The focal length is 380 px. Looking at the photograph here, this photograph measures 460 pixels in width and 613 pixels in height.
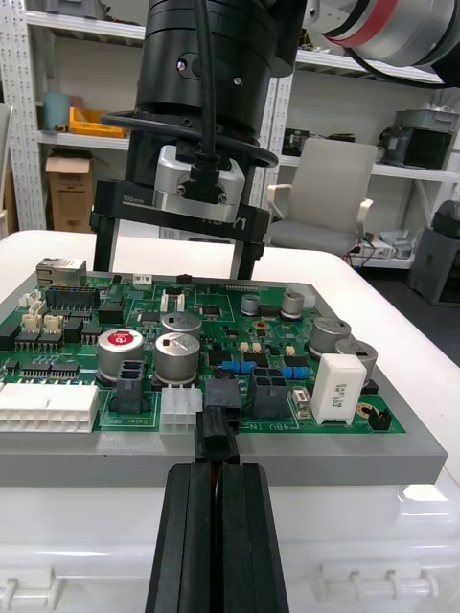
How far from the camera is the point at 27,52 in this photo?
1977 mm

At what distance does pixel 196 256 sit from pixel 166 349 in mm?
615

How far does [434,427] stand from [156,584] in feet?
1.22

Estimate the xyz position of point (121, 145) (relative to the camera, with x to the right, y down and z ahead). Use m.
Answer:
(-0.628, -0.955, 2.229)

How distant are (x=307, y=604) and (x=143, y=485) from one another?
3.46 inches

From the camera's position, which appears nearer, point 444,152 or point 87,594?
point 87,594

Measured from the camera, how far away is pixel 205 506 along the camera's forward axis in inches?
3.51

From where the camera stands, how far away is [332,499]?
140 mm

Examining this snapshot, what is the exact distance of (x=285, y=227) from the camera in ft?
6.64

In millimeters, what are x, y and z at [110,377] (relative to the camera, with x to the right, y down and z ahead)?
(-45, 29, 147)

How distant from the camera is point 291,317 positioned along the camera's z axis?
0.693 feet

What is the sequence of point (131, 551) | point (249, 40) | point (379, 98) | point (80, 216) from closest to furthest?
point (131, 551) → point (249, 40) → point (80, 216) → point (379, 98)

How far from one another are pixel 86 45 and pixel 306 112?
4.810ft

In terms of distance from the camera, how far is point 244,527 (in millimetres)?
84

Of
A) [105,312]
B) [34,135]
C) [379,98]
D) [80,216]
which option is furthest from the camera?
[379,98]

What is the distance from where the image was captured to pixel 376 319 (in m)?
0.58

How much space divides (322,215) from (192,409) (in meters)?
2.02

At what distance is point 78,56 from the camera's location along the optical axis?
2.27 metres

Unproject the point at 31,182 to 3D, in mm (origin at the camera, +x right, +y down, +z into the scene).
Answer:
(-1161, -730, 2217)

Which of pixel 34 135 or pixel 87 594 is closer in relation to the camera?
pixel 87 594

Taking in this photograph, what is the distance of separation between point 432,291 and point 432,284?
4.4 cm

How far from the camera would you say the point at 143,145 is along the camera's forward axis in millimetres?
225

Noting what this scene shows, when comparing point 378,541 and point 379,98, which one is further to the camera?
point 379,98
